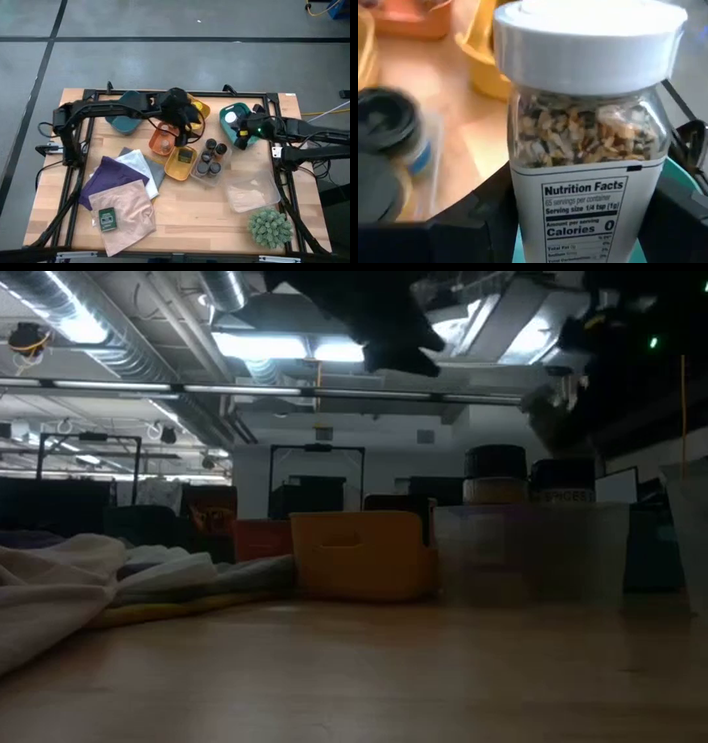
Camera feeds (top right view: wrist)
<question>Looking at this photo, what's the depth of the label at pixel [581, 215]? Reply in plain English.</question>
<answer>Looking through the camera, the label at pixel [581, 215] is about 7.2 centimeters away.</answer>
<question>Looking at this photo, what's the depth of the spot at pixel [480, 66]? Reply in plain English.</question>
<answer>Looking through the camera, the spot at pixel [480, 66] is about 24.3 centimeters away.</answer>
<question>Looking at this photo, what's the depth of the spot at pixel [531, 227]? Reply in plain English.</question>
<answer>Looking through the camera, the spot at pixel [531, 227] is about 7.6 centimeters away.</answer>
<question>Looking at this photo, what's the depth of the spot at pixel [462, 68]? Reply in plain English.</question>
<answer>Looking through the camera, the spot at pixel [462, 68] is about 31.6 centimeters away.</answer>
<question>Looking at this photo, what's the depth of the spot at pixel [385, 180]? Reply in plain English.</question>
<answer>Looking through the camera, the spot at pixel [385, 180] is about 14.3 centimeters away.</answer>
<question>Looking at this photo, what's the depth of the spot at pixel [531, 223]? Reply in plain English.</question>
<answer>Looking through the camera, the spot at pixel [531, 223] is about 7.6 centimeters away.</answer>
